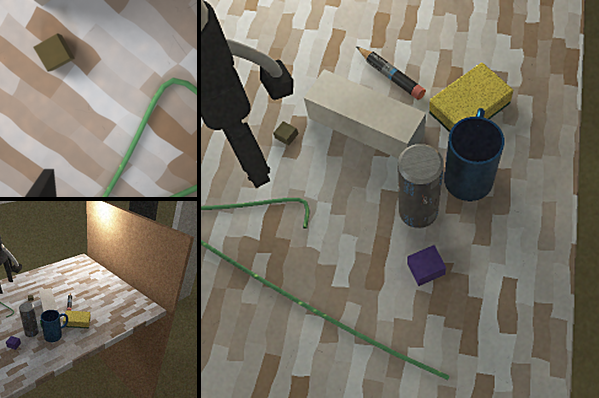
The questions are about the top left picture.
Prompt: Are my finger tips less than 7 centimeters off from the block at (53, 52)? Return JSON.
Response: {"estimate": false}

